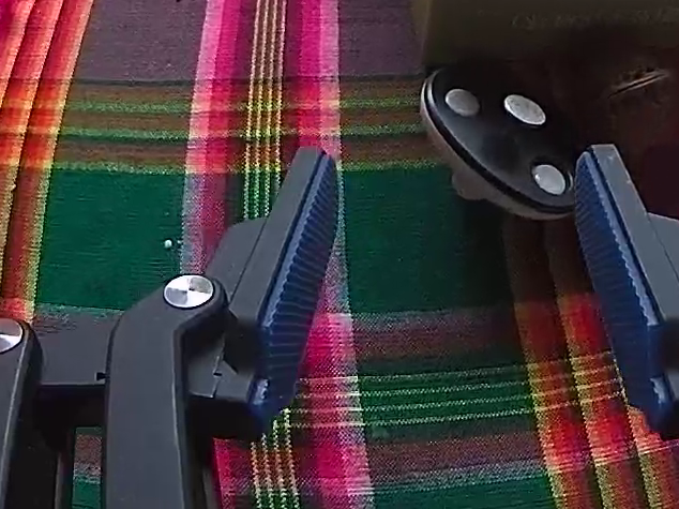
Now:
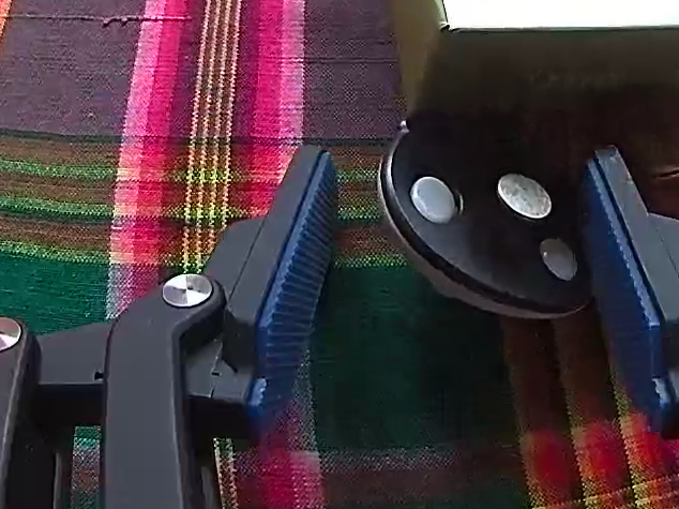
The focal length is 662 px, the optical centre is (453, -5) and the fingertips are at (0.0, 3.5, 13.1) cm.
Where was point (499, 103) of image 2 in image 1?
[492, 41]
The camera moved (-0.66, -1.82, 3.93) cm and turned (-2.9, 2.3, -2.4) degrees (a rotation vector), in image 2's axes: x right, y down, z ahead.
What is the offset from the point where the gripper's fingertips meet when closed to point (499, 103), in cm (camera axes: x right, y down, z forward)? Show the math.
In image 1: (492, 41)
Lens distortion: small
Corrected for the turn = (492, 41) rotated by (2.9, -2.3, 2.4) degrees = (464, 8)
Shift in y = 8 - 103 = -95 px
Pixels from centre = 8 - (-5) = 13 px
Depth = (focal length * move down - pixels from centre * move ahead) / shift = (662 * (-1.82) - 13 * 3.93) / (-95) = (-1204.84 - 51.09) / (-95) = -1255.93 / (-95) = 13.2 cm
Right of the camera = (x - centre x) * depth / focal length = (499 - 453) * 13.2 / 662 = 0.9 cm
Down from the camera = (y - centre y) * depth / focal length = (103 - (-5)) * 13.2 / 662 = 2.2 cm
Offset = (right, down, depth) - fingertips = (0.9, 2.2, 13.2) - (0.0, 3.5, 13.1) = (0.9, -1.3, 0.1) cm
Would closing now pinch that exact spot? maybe
